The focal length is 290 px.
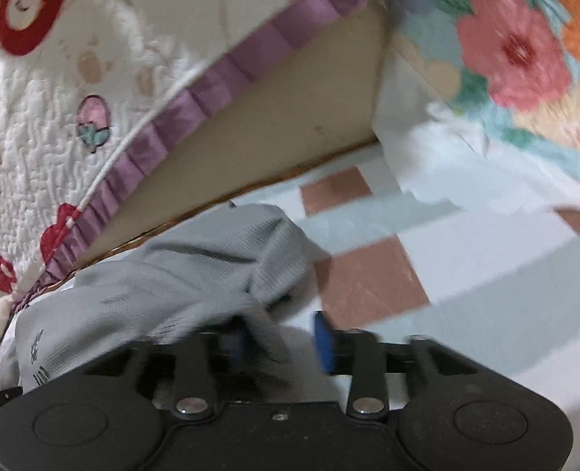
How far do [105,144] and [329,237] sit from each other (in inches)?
12.18

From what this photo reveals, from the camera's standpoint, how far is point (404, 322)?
0.531ft

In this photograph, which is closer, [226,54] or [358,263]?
[358,263]

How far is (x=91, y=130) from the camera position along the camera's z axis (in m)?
0.31

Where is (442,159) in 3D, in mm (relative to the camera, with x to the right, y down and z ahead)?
(148, -75, 256)

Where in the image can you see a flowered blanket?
[525,55]

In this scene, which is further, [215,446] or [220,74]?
[220,74]

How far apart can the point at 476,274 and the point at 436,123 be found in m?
0.20

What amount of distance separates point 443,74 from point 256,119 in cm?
22.4

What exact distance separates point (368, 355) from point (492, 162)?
240mm

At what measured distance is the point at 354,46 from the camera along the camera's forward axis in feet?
0.90

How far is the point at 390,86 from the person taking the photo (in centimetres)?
29.9

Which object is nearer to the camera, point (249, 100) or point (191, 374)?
point (191, 374)

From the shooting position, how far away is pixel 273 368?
0.518ft

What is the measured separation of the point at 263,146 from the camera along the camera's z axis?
347 mm

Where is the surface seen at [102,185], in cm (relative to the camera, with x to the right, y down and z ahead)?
(-25.9, -7.3, 35.1)

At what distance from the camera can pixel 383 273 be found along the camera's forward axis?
0.20 m

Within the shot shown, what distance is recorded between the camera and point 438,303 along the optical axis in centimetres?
16.1
